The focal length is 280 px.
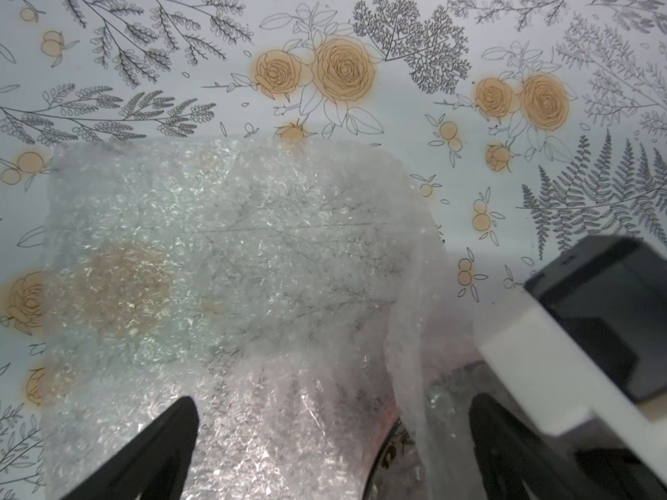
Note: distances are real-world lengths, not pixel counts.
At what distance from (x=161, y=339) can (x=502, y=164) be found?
0.764ft

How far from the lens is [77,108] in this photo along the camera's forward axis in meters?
0.149

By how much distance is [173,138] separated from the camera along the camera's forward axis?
15.7 cm

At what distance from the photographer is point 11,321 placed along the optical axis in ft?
0.452

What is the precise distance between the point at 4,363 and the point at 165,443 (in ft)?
0.401

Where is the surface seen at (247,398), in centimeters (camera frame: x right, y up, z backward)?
(-4.7, -7.7, -15.5)

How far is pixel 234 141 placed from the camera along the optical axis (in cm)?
16.2

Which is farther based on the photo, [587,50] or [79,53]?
[587,50]

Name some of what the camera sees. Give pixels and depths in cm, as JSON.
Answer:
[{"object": "bubble wrap", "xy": [229, 268], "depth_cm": 15.7}]

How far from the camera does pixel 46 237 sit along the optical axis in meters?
0.143

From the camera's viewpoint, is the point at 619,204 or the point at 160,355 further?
the point at 619,204

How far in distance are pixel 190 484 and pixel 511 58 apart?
0.319 metres

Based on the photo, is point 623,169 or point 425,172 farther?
point 623,169

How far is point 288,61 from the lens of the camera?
6.75 inches

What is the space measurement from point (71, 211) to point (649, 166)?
384 millimetres

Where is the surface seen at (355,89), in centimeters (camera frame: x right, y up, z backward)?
(1.4, 9.5, -17.8)

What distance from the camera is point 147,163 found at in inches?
6.04

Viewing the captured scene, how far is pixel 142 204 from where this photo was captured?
0.497 ft
